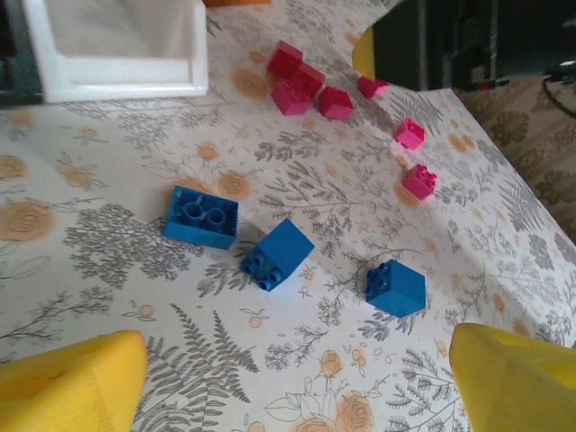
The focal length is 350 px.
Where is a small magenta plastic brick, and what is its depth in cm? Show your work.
Location: (292, 94)
Edge pixels: (276, 84), (304, 112)
Size in pixels = sqrt((304 - 276)^2 + (112 - 84)^2) = 40 px
Actual size ≈ 4.3 cm
Distance from the camera = focal length * actual size / size in pixels = 350 * 4.3 / 40 = 37.6 cm
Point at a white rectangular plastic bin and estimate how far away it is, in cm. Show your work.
Location: (118, 79)
Edge pixels: (34, 51), (206, 46)
Size in pixels = sqrt((206 - 34)^2 + (51 - 46)^2) = 172 px
Actual size ≈ 12.0 cm
Distance from the camera = focal length * actual size / size in pixels = 350 * 12.0 / 172 = 24.4 cm
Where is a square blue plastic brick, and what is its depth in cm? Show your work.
Location: (201, 216)
Edge pixels: (167, 210), (237, 226)
Size in pixels = sqrt((237 - 167)^2 + (226 - 210)^2) = 72 px
Actual size ≈ 4.9 cm
Distance from the camera = focal length * actual size / size in pixels = 350 * 4.9 / 72 = 23.8 cm
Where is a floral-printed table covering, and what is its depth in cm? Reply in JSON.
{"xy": [108, 297], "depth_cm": 20.9}
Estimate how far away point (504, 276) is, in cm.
43.4
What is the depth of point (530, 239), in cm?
51.9
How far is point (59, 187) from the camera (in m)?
0.228
